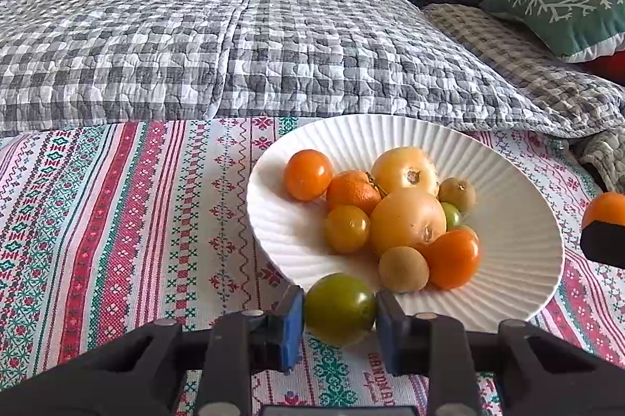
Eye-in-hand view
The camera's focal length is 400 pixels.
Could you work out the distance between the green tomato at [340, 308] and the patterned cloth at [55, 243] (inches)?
8 in
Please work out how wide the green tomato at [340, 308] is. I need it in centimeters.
3 cm
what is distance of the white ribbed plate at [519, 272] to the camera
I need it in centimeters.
23 cm
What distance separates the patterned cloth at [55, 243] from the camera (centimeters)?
22 cm
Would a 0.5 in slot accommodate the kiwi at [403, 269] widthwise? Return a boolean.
false
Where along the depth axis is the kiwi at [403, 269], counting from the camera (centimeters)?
21 cm
